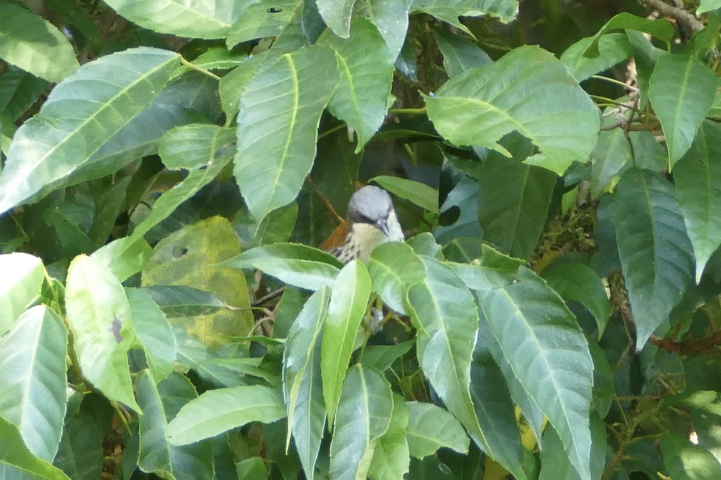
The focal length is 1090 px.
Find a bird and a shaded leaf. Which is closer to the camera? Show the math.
Bird: at (365, 226), depth: about 54.2 cm
Shaded leaf: at (651, 248), depth: about 40.9 cm
Compare the depths: 40.9 < 54.2
Closer to the camera: shaded leaf
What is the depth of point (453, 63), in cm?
44.1
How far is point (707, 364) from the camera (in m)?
0.519
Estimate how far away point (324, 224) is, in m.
0.475
